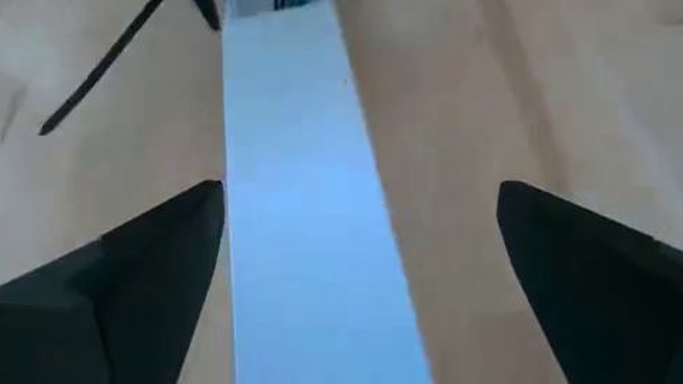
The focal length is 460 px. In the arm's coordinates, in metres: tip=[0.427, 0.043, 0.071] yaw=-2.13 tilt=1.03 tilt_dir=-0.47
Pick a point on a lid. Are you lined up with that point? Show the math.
Lid: pixel (298, 160)
Spot straight below the gripper: (373, 256)
Gap right in the picture ≈ -0.023 m
Gap up in the picture ≈ 0.034 m
Picture right, in the arm's axes = (cos(yaw), sin(yaw)) = (cos(-2.13), sin(-2.13)) = (-0.531, -0.848)
Picture up, in the arm's axes = (-sin(yaw), cos(yaw)) = (0.848, -0.531)
Move = gap right · picture right + gap up · picture up = -0.023 · (-0.531, -0.848) + 0.034 · (0.848, -0.531) = (0.041, 0.001) m
New position = tip + move = (0.427, 0.043) + (0.041, 0.001) = (0.468, 0.044) m
Length of the move = √(0.041² + 0.001²) = 0.041 m
Lined up (within 0.02 m)? 0.041 ≥ 0.02, so no
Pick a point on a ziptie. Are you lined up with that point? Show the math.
Ziptie: pixel (129, 38)
Spot straight below the gripper: (373, 256)
Gap right in the picture ≈ -0.139 m
Gap up in the picture ≈ 0.160 m
Picture right, in the arm's axes = (cos(yaw), sin(yaw)) = (cos(-2.13), sin(-2.13)) = (-0.531, -0.848)
Picture up, in the arm's axes = (-sin(yaw), cos(yaw)) = (0.848, -0.531)
Move = gap right · picture right + gap up · picture up = -0.139 · (-0.531, -0.848) + 0.160 · (0.848, -0.531) = (0.209, 0.033) m
New position = tip + move = (0.427, 0.043) + (0.209, 0.033) = (0.636, 0.076) m
Length of the move = √(0.209² + 0.033²) = 0.212 m
Lined up (within 0.02 m)? 0.212 ≥ 0.02, so no
